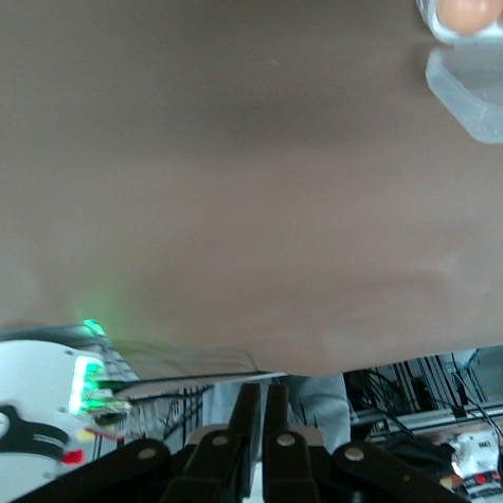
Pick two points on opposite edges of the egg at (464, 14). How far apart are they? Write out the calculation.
Actual span ≈ 4.1 cm
Opposite edges: (437, 14), (500, 14)
Apparent span = 500 - 437 = 63 px
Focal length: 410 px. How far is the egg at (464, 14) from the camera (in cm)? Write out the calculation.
Depth = focal length · actual span / apparent span = 410 · 4.1 / 63 = 26.7 cm
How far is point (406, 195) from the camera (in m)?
0.478
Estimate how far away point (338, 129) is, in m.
0.397
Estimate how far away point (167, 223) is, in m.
0.452
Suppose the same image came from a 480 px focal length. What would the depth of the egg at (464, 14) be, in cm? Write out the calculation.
Depth = focal length · actual span / apparent span = 480 · 4.1 / 63 = 31.2 cm
